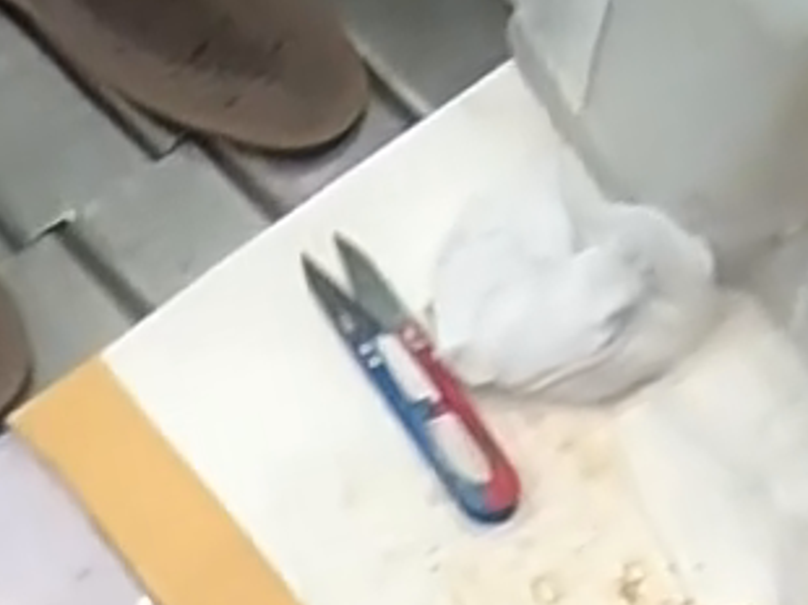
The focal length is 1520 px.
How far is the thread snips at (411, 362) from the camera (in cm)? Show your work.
Edges: (308, 253), (496, 524)
Physical size: about 9.7 cm
Apparent size = sqrt((496 - 308)^2 + (524 - 253)^2) = 330 px
Depth = focal length * physical size / apparent size = 1520 * 9.7 / 330 = 44.7 cm
